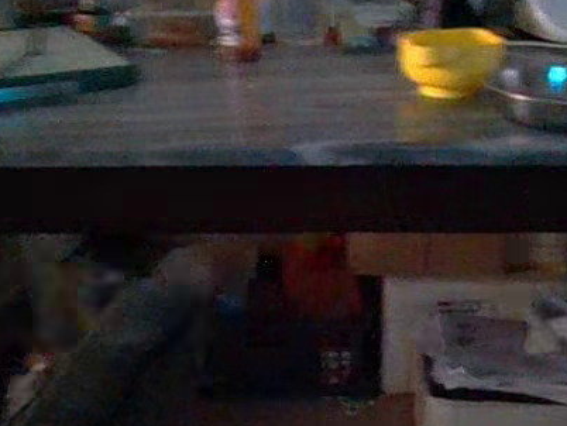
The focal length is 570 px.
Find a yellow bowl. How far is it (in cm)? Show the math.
Pixel: (450, 62)
Opposite edges: (399, 63), (498, 63)
Span in pixels = 498 - 399 = 99 px
Real span ≈ 9.8 cm
Depth = focal length * real span / span in pixels = 570 * 9.8 / 99 = 56.4 cm
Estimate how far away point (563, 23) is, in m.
0.789
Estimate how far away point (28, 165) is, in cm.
46.6
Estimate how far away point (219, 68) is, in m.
0.709
